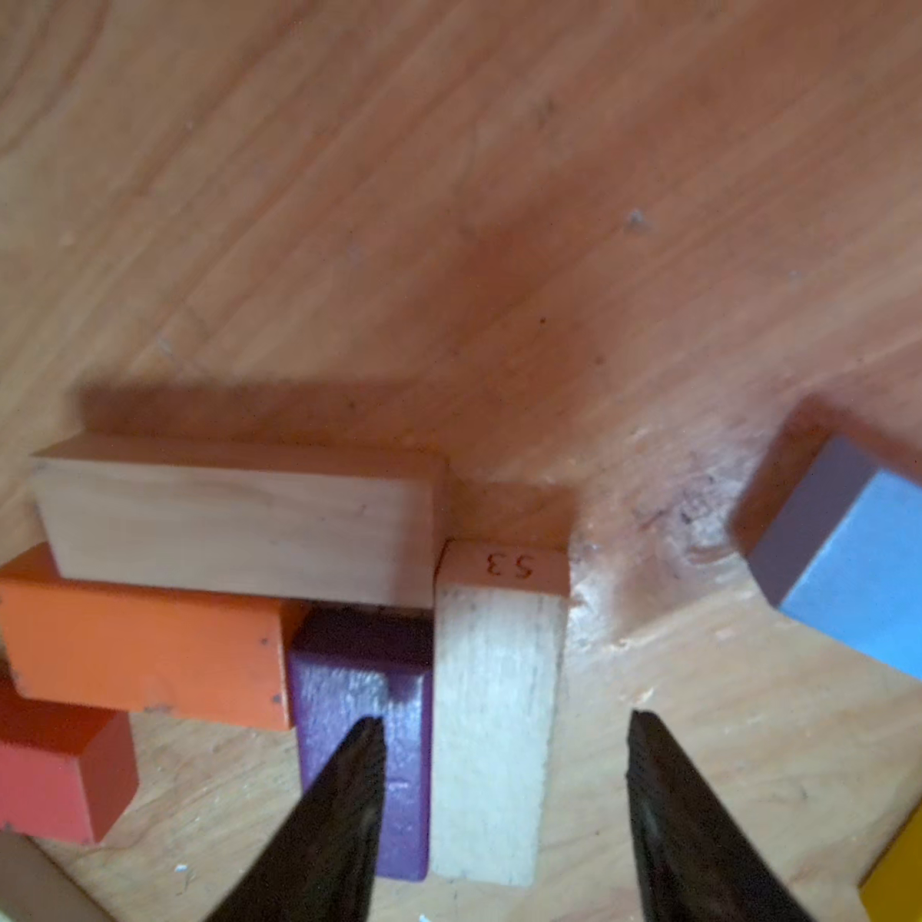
<question>Give your best guess for how wide the plain wood block near [256, 520] is. I need it in inches.</question>
<answer>1.1</answer>
<question>Estimate the physical length of the plain wood block near [256, 520] from the picture. I need it in inches.</question>
<answer>3.1</answer>
<question>Checking: how far is the plain wood block near [256, 520] from the magenta block near [358, 655], in inches?</question>
<answer>1.3</answer>
